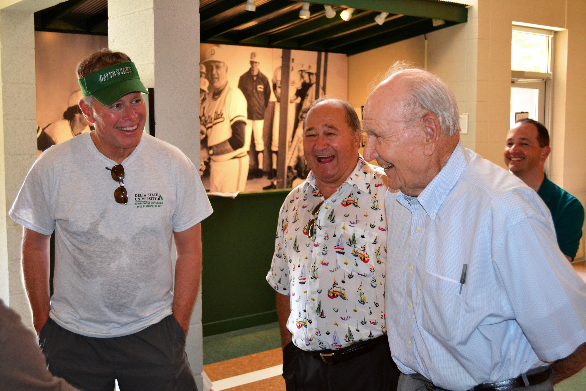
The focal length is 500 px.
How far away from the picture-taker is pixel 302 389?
2197 mm

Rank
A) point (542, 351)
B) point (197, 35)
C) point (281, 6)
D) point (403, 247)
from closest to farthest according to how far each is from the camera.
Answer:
1. point (542, 351)
2. point (403, 247)
3. point (197, 35)
4. point (281, 6)

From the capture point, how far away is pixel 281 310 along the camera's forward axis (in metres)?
2.42

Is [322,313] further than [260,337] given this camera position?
No

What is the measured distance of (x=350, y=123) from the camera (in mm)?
2291

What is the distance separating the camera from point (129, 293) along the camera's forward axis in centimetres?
194

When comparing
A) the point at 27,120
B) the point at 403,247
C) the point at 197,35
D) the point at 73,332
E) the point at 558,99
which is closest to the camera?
the point at 403,247

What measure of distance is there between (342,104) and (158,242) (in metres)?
1.02

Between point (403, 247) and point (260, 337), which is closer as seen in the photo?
point (403, 247)

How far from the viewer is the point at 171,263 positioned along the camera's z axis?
2.08 meters

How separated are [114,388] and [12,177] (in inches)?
103

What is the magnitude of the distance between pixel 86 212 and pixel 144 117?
45cm

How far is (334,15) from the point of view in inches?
232

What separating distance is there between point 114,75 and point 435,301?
1.47 meters

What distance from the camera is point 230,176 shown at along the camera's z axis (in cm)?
777

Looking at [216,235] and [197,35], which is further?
[216,235]

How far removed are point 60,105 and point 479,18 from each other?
5.42 meters

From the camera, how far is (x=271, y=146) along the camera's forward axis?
8.16m

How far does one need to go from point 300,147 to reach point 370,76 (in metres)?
1.63

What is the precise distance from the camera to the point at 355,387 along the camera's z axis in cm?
209

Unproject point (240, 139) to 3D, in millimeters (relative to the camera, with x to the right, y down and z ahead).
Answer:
(-826, -870, 7793)

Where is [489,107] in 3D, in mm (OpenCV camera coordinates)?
(2527, -1135, 6426)

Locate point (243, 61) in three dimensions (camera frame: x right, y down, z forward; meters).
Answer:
(-0.76, -2.06, 7.68)
